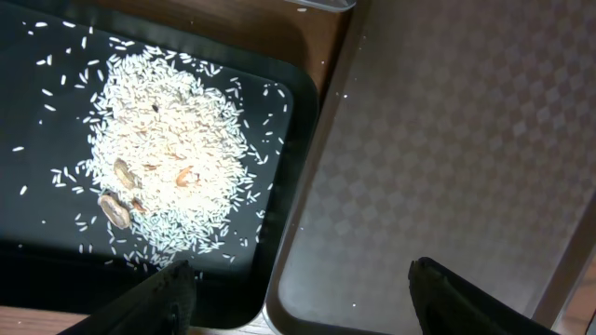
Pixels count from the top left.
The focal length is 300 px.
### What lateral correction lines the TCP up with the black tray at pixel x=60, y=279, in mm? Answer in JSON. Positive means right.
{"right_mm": -167}

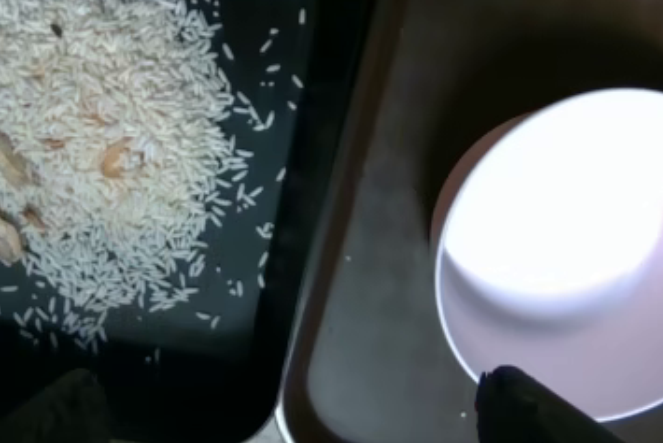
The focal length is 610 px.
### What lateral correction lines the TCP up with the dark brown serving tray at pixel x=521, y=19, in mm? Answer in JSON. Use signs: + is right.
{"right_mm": 90}

